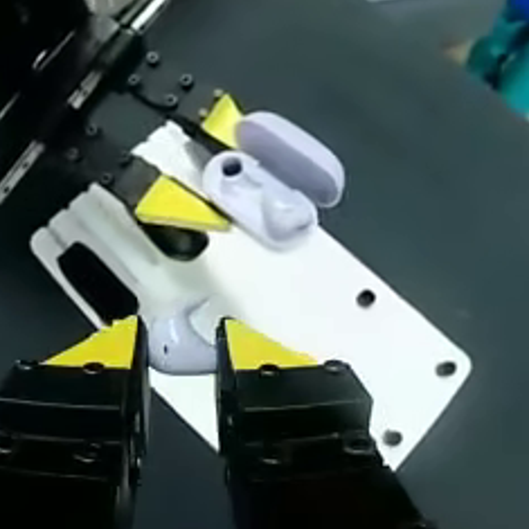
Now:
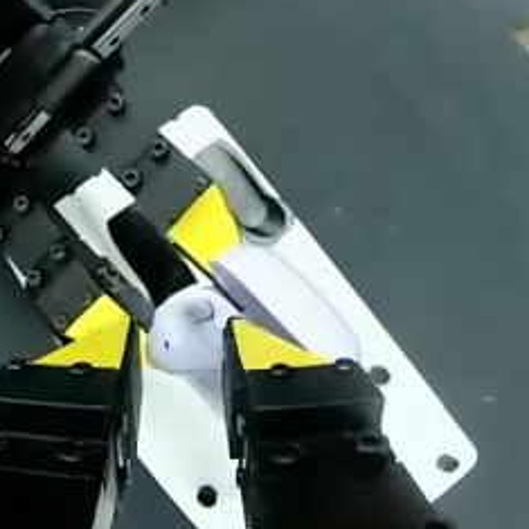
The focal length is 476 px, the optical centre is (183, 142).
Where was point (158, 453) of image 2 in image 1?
[186, 405]
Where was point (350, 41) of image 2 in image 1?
[292, 57]
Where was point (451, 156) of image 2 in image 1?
[387, 132]
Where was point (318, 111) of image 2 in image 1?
[274, 111]
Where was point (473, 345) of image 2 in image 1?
[440, 275]
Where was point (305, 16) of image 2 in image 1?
[253, 43]
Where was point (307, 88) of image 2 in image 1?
[263, 96]
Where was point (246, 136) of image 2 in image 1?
hidden
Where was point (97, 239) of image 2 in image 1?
[108, 227]
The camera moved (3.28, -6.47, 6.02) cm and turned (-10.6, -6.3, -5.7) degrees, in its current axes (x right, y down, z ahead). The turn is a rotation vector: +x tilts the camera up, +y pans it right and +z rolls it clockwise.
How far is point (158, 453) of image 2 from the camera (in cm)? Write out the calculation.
Same point in image 1: (186, 405)
Lens distortion: too large to triangulate
Depth ~ 23.2 cm
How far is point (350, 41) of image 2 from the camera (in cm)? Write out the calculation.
Same point in image 1: (292, 57)
Lens distortion: too large to triangulate
Depth ~ 31.9 cm
